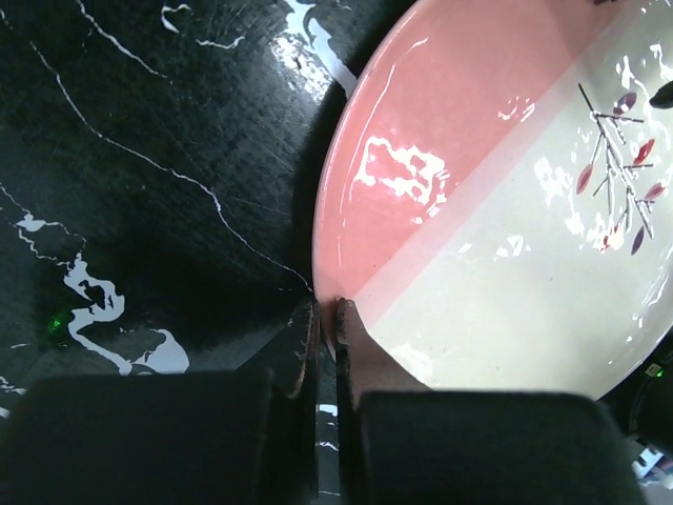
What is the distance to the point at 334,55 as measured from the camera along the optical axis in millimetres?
132

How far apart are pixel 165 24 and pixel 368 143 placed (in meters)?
0.068

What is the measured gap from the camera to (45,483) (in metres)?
0.029

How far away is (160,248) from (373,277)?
2.89 inches

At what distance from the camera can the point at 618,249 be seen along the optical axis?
0.192 m

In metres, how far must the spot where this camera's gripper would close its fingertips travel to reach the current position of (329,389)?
0.040

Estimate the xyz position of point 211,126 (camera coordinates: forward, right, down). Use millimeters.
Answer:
(126, -39, -40)

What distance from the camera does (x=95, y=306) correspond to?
5.12 inches

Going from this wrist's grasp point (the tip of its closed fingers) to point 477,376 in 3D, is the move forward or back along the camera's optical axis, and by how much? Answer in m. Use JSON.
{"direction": "forward", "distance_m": 0.035}

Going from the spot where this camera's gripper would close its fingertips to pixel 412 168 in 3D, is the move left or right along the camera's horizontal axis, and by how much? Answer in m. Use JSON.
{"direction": "right", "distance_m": 0.028}

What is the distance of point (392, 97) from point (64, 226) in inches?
4.28

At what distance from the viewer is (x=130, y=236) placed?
5.02 inches

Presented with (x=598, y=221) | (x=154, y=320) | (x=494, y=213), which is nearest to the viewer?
(x=154, y=320)

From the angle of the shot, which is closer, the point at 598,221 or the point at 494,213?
the point at 494,213

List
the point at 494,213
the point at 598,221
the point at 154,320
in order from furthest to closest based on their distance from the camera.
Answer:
the point at 598,221
the point at 494,213
the point at 154,320

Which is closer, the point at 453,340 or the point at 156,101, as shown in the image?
the point at 156,101

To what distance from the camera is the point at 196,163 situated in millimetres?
128

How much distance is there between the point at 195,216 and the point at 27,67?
2.24 inches

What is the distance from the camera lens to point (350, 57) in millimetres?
134

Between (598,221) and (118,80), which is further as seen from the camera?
(598,221)

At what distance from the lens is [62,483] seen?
29 millimetres

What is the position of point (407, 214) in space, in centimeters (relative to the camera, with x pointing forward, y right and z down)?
(14.8, 2.5, -1.5)

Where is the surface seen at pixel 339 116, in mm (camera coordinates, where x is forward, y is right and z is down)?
(138, 0, -47)

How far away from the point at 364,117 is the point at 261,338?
0.284 ft

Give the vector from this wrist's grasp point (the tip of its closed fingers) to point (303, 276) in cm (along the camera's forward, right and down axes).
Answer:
(0.2, -1.1, -1.2)

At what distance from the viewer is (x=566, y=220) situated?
0.175m

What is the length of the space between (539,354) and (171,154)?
0.181 metres
